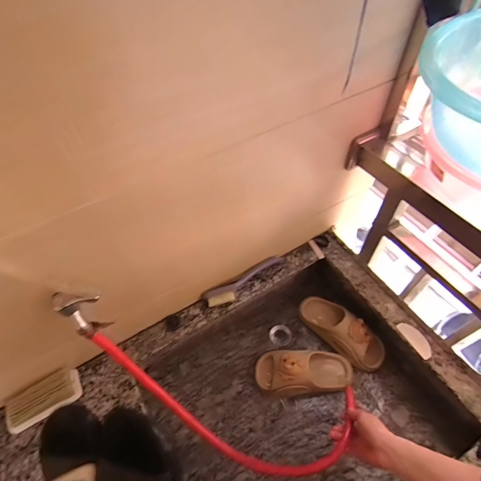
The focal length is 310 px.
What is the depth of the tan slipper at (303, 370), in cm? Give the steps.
Edge pixels: (254, 374), (353, 374)
True size parallel to the image plane ~ 24.2 cm
Size in pixels = 353 - 254 = 99 px
Distance from the camera = focal length * true size / size in pixels = 310 * 24.2 / 99 = 75.8 cm
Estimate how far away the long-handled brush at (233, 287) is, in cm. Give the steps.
Edge pixels: (205, 302), (283, 260)
True size parallel to the image plane ~ 22.1 cm
Size in pixels = sqrt((283 - 205)**2 + (302 - 260)**2) = 89 px
Distance from the camera = focal length * true size / size in pixels = 310 * 22.1 / 89 = 77.0 cm
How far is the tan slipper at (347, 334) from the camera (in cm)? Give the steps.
Edge pixels: (305, 298), (381, 365)
True size parallel to the image plane ~ 26.3 cm
Size in pixels = sqrt((381 - 305)**2 + (365 - 298)**2) = 101 px
Distance from the camera = focal length * true size / size in pixels = 310 * 26.3 / 101 = 80.7 cm
